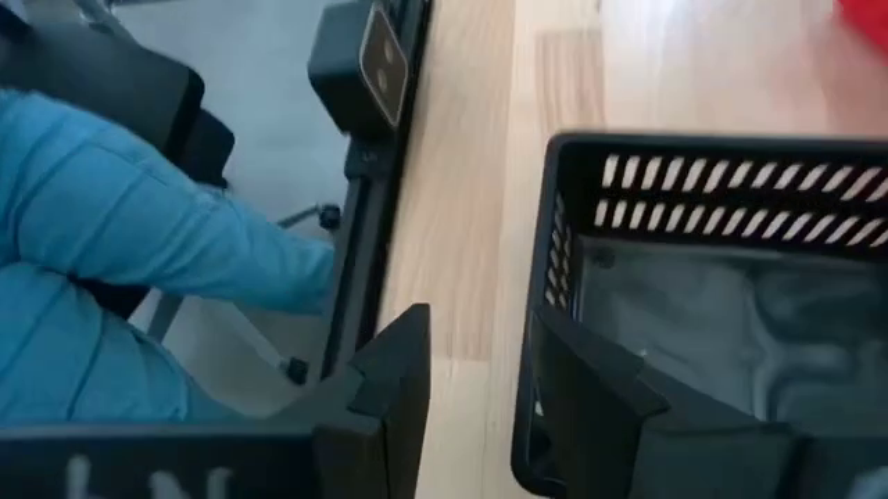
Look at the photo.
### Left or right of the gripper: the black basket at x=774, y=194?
right

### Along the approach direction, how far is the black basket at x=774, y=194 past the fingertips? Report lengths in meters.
approximately 0.057 m

